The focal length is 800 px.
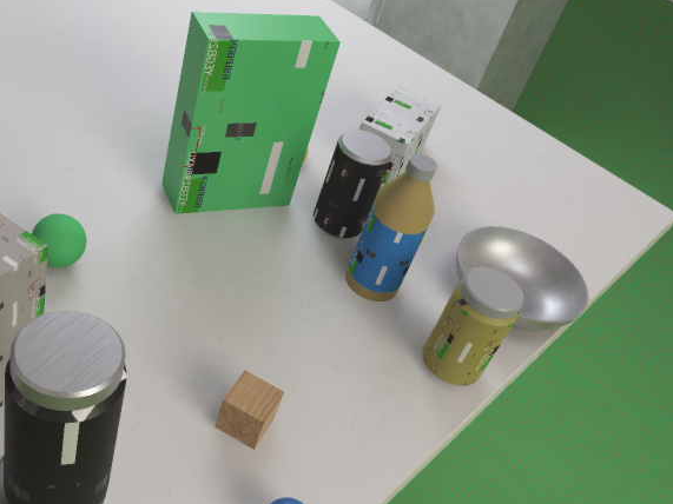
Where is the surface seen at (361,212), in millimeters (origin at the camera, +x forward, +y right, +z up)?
(970, 29, 48)

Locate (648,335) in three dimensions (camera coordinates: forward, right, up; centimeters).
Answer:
(244.7, 91.0, -24.3)

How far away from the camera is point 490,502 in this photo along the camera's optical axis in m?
1.838

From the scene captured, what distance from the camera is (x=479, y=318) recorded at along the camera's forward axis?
0.800 meters

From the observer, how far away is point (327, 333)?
870mm

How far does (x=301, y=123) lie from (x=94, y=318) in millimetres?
532

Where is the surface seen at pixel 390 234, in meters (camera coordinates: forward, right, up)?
(0.866, 0.057, 0.018)

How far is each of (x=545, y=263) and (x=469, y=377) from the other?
24.1cm

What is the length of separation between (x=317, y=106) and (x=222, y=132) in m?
0.115

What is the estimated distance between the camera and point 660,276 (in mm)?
2693

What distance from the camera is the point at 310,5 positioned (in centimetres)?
147.2

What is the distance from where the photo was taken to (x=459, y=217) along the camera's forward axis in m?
1.100

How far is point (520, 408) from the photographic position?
2.079 meters

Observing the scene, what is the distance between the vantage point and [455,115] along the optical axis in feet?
4.289

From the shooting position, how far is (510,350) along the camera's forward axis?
934 mm
